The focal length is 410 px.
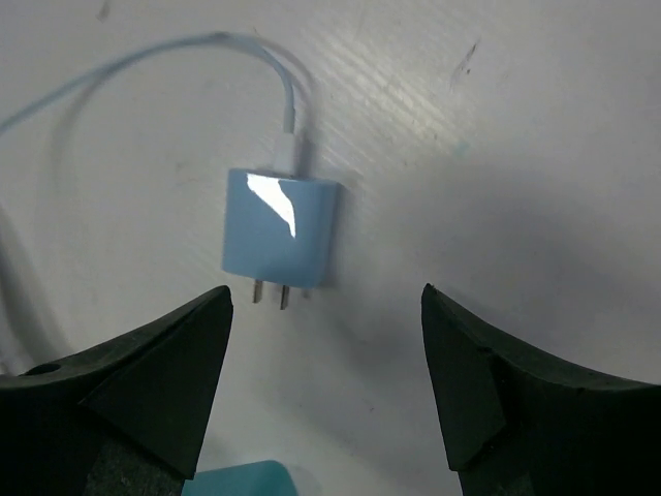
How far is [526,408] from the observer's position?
0.064 meters

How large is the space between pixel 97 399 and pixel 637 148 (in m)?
0.177

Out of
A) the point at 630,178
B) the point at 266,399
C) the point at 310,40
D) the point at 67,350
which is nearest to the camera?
the point at 630,178

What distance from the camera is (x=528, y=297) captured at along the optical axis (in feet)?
0.534

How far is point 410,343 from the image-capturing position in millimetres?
179

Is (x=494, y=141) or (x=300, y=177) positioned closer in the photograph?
(x=494, y=141)

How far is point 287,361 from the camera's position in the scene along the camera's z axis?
196 mm

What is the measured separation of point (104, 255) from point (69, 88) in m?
0.085

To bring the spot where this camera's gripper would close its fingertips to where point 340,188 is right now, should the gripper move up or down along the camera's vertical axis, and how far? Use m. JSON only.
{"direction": "up", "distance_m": 0.043}

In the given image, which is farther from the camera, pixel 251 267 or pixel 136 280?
pixel 136 280

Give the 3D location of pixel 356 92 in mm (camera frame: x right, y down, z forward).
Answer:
(7, -63, 166)

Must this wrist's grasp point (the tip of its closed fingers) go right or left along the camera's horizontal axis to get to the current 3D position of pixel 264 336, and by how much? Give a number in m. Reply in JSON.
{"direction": "left", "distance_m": 0.030}

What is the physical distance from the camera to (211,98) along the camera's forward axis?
182 mm

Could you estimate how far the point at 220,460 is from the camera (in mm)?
217

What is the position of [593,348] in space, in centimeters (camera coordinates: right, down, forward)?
(10.1, 4.1, 16.0)

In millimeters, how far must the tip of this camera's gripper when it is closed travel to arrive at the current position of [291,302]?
44

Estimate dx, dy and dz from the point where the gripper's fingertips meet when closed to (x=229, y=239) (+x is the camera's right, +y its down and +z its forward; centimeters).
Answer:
(-3.8, -2.1, 1.2)

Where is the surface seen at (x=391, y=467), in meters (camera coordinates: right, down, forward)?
(0.025, 0.105, 0.192)

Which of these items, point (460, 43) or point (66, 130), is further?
point (66, 130)

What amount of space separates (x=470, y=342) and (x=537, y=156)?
94 mm

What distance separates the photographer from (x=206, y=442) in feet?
0.713

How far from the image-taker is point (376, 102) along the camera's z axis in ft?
0.539

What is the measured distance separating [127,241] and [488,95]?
182mm

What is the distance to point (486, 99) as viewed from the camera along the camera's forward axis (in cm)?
15.4

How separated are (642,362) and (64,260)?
0.913 feet

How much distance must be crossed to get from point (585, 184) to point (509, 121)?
3.7cm

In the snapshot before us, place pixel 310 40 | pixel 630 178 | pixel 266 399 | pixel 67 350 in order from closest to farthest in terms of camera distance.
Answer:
pixel 630 178 < pixel 310 40 < pixel 266 399 < pixel 67 350
